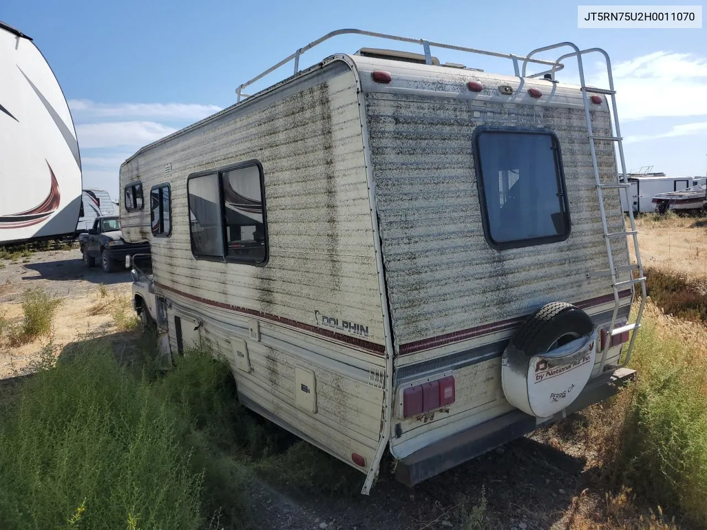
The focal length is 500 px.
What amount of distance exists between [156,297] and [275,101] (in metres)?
3.67

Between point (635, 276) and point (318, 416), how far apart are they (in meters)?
5.88

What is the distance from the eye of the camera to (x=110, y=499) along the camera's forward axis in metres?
2.46

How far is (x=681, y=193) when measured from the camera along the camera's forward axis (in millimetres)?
23219

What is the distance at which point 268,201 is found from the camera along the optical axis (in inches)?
141

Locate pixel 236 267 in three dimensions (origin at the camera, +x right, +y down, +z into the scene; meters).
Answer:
(-0.94, 0.02, 4.06)

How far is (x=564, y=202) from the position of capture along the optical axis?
3594 mm

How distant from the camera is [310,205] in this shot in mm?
3166

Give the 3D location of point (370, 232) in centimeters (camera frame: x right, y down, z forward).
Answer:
(9, -17, 272)

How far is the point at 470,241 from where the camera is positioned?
3.04m

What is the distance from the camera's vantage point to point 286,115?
333cm

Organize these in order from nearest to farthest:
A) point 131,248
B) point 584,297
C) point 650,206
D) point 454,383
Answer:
point 454,383 → point 584,297 → point 131,248 → point 650,206

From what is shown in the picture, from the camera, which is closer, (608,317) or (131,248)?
(608,317)

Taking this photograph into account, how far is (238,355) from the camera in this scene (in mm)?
4164

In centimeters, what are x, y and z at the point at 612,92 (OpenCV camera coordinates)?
(202, -134, 393)

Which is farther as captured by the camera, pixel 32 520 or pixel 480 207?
pixel 480 207

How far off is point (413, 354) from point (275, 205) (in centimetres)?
147

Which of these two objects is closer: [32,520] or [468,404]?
[32,520]

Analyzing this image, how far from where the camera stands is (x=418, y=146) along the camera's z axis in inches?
113

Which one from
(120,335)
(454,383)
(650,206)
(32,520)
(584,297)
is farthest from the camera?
(650,206)

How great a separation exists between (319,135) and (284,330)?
1.37 meters

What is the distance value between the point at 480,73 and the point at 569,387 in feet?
7.10

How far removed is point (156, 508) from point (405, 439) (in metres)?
1.33
